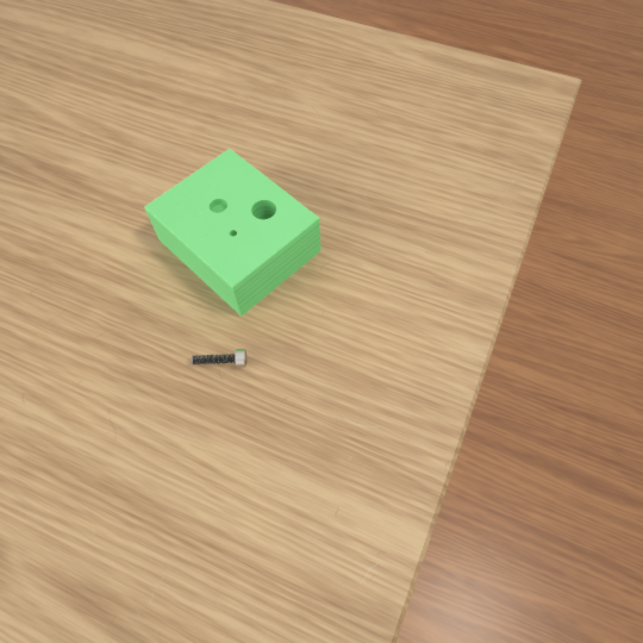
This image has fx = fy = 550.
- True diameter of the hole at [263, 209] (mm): 14 mm
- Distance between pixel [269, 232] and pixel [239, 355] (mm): 66 mm
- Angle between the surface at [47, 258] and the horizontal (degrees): 0°
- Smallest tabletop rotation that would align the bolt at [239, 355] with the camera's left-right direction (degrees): 2°
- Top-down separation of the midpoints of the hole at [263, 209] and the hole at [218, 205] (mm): 25 mm
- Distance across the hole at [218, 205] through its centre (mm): 10 mm
